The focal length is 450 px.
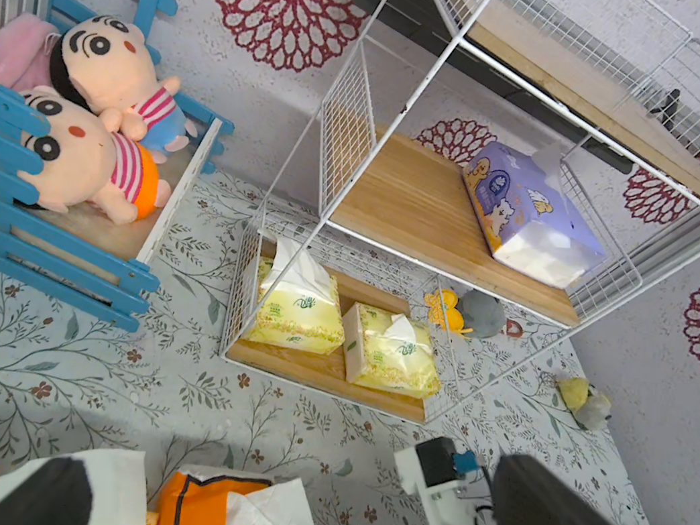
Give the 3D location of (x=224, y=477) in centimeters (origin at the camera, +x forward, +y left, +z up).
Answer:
(38.9, 11.0, -17.1)

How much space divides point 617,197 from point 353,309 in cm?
54.7

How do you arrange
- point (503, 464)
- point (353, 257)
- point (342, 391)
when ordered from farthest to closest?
point (353, 257) → point (342, 391) → point (503, 464)

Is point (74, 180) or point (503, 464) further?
point (74, 180)

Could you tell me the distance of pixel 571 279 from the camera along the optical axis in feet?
1.63

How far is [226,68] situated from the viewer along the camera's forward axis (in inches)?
25.14

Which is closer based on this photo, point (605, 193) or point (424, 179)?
point (424, 179)

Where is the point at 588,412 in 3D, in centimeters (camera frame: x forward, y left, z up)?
(84.9, -40.5, -23.8)

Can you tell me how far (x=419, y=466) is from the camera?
380mm

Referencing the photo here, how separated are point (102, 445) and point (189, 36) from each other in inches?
19.64

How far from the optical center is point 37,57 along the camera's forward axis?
462 mm

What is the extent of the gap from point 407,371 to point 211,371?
0.805 ft

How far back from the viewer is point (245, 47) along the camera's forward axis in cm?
61.9

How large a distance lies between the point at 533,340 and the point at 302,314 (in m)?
0.55

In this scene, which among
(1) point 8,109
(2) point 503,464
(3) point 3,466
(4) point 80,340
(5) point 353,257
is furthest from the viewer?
(5) point 353,257

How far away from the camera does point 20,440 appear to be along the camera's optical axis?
14.56 inches

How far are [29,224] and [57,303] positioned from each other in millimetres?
95

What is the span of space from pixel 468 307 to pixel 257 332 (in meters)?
0.41

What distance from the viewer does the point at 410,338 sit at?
0.61 metres

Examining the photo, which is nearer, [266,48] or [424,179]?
[424,179]

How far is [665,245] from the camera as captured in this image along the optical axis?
944 mm

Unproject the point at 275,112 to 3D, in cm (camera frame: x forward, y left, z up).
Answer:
(69.4, 12.2, 22.6)

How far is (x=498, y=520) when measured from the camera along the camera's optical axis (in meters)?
0.11
